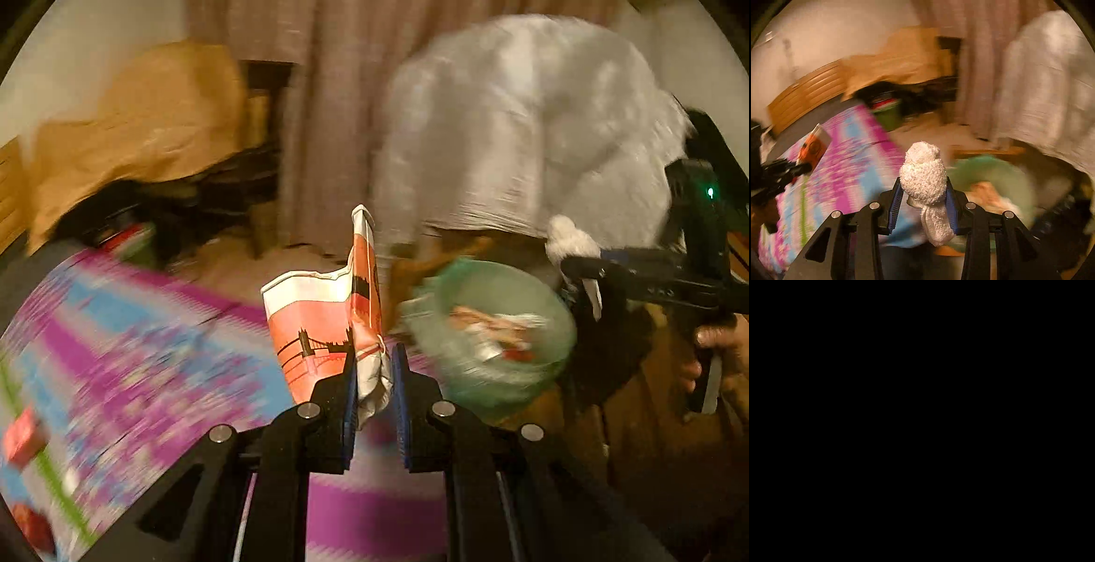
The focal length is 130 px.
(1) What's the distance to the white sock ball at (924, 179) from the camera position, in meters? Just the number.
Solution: 0.104
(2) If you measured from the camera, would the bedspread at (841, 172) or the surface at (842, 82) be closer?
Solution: bedspread at (841, 172)
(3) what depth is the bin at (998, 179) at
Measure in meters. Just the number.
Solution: 0.372
